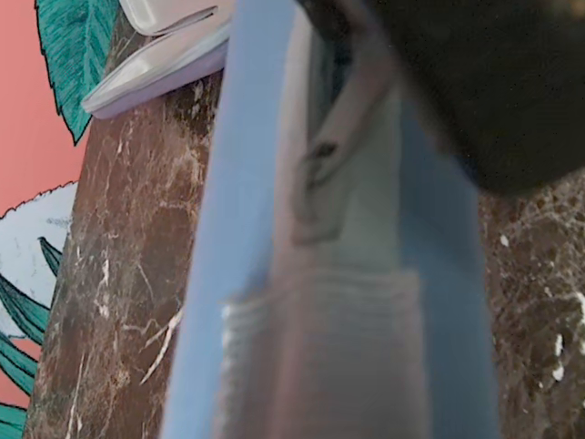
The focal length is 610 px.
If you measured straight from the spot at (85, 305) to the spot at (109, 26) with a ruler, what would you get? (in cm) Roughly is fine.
Approximately 27 cm.

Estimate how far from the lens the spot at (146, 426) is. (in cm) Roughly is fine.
Approximately 44 cm.

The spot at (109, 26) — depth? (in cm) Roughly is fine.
Approximately 62 cm.

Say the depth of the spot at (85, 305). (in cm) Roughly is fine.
Approximately 52 cm.

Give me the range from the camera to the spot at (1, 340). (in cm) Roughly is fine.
Approximately 59 cm.

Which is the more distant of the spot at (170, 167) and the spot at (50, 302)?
The spot at (50, 302).

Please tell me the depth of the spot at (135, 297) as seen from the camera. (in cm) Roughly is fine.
Approximately 47 cm.

